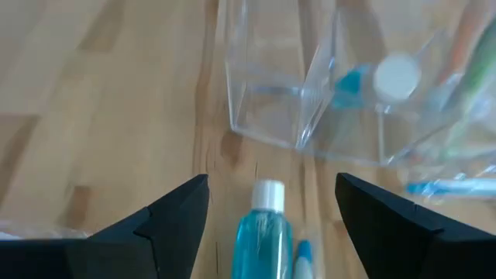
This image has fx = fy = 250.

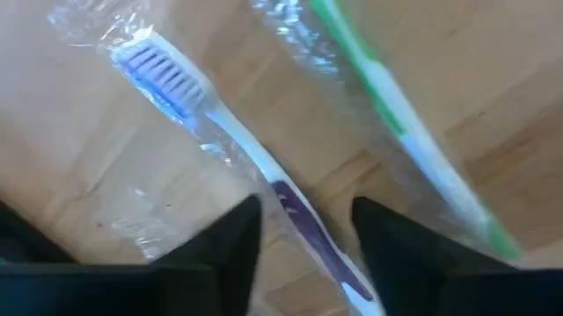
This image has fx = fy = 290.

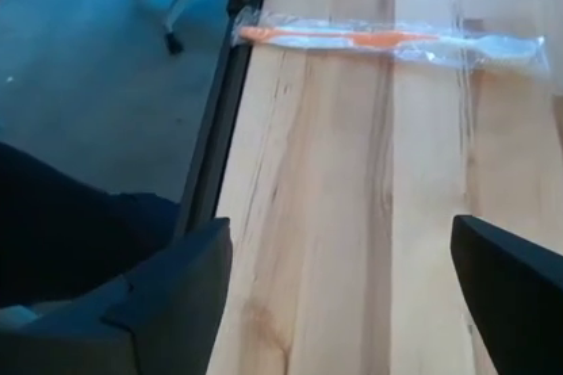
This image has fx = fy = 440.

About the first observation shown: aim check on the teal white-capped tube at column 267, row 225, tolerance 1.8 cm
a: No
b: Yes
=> a
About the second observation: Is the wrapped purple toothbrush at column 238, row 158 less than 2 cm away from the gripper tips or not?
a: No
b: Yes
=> a
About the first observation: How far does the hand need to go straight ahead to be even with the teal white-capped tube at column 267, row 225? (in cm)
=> 2.2 cm.
